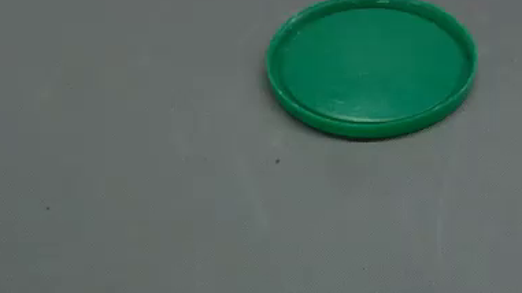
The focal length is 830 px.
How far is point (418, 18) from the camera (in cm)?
37.3
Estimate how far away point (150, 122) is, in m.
0.339
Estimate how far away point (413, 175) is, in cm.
31.5
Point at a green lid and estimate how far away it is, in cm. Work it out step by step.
Location: (362, 65)
Edge pixels: (267, 67), (474, 67)
Span in pixels = 474 - 267 = 207 px
Physical span ≈ 8.6 cm
Distance from the camera = focal length · physical span / span in pixels = 830 · 8.6 / 207 = 34.5 cm
